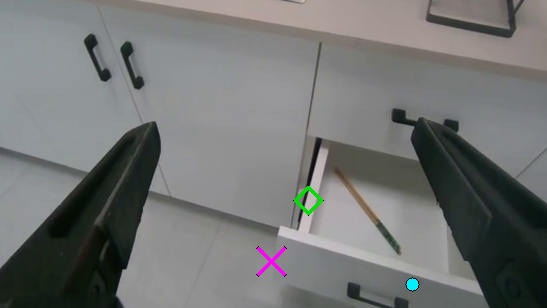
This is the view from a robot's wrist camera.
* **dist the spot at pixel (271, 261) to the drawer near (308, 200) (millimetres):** 512
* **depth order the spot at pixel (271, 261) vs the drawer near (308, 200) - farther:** spot at pixel (271, 261)
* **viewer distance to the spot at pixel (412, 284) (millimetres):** 560
